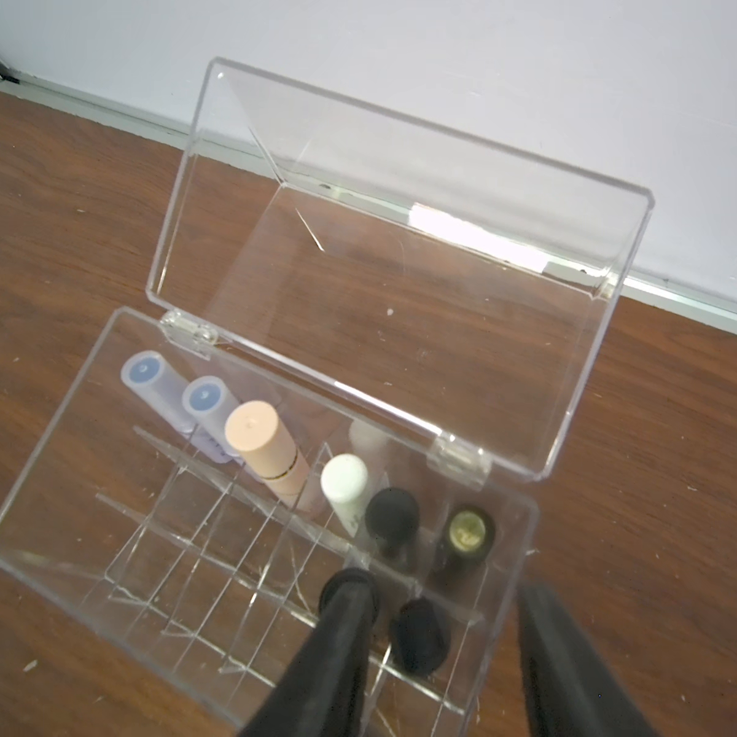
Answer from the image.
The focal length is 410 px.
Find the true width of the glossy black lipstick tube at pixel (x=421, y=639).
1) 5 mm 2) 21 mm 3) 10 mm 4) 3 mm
2
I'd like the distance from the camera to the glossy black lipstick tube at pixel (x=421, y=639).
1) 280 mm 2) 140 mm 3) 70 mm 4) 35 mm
2
